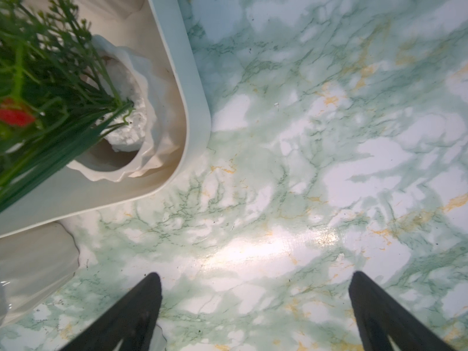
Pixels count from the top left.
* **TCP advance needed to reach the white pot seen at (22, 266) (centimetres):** 7.0
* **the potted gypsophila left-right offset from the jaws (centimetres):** 8.9 to the left
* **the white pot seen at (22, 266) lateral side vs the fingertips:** left
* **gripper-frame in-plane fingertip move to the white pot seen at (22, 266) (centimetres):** 22.7 to the left / 7.6 down
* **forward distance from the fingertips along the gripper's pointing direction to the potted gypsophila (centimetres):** 2.3
